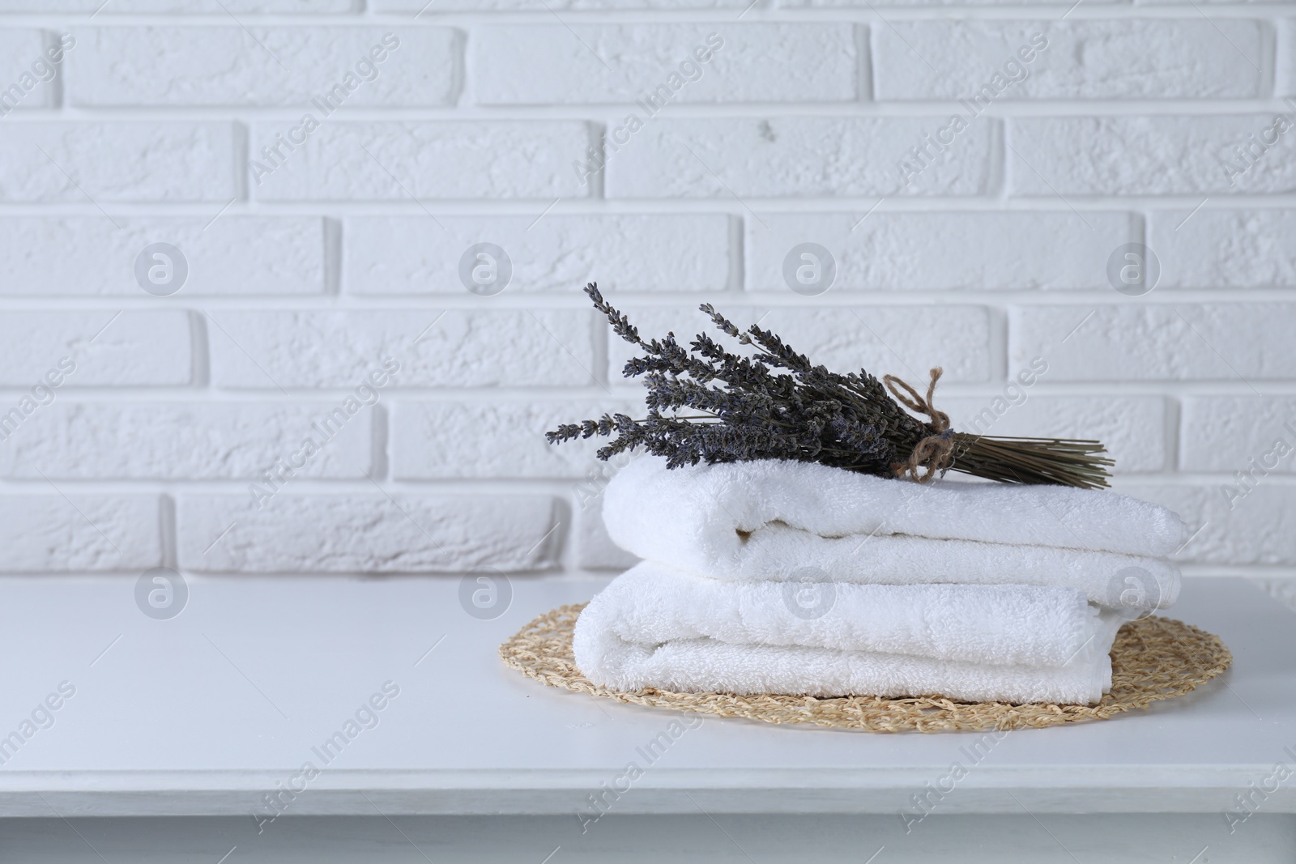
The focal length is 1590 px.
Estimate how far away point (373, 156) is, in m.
1.075
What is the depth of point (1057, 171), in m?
1.066
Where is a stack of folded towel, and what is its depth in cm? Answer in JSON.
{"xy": [868, 582], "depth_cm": 78.3}
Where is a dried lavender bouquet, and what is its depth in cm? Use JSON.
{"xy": [810, 414], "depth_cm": 82.0}
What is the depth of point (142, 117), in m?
1.079
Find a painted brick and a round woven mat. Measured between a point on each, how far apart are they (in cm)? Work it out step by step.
Painted brick: pixel (799, 159), depth ≈ 106.9 cm
Round woven mat: pixel (1131, 682), depth ≈ 80.4 cm
Gap across the image ≈ 34.1 cm
Depth gap = 106.9 − 80.4 = 26.5 cm
Distance = √(gap across the image² + depth gap²) = √(34.1² + 26.5²) = 43.2 cm
